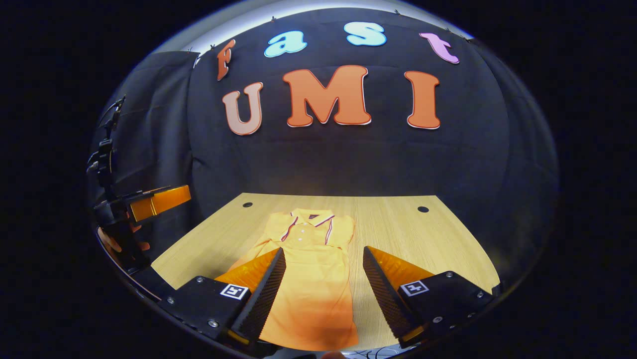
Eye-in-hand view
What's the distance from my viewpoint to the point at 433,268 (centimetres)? Roughly 26.9 centimetres from the viewpoint.
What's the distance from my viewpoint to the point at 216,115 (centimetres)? The camera is 64.0 centimetres from the point at 216,115.
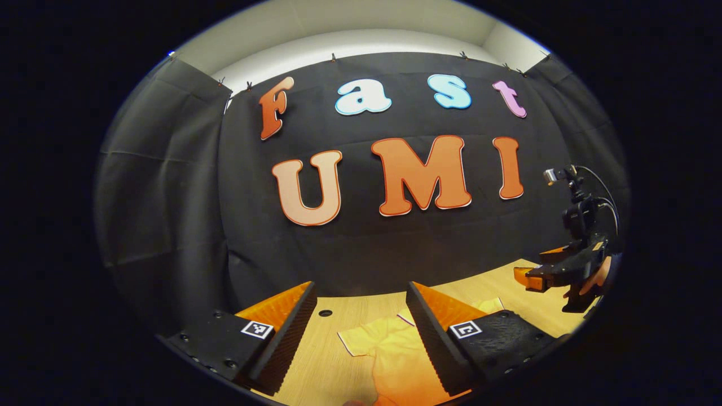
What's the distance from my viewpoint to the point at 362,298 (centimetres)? Roughly 65.7 centimetres from the viewpoint.
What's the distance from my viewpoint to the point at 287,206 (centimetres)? The camera is 59.7 centimetres from the point at 287,206.
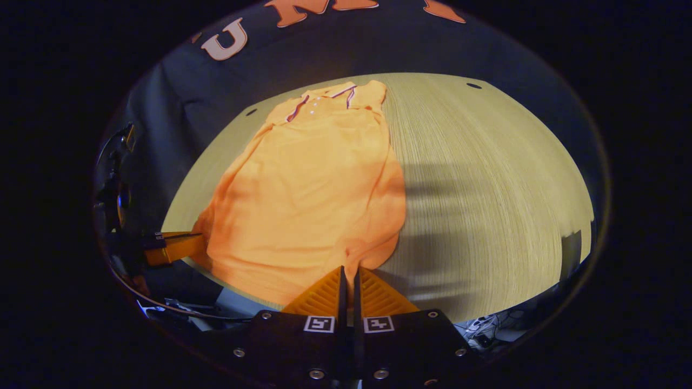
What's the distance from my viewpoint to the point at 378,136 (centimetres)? Roughly 23.2 centimetres from the viewpoint.
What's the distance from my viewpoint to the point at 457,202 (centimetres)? The camera is 15.3 centimetres from the point at 457,202.
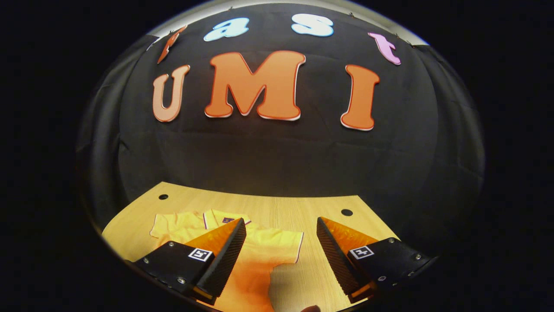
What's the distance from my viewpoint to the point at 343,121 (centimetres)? Roughly 44.7 centimetres from the viewpoint.
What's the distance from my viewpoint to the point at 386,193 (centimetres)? The camera is 60.3 centimetres from the point at 386,193.
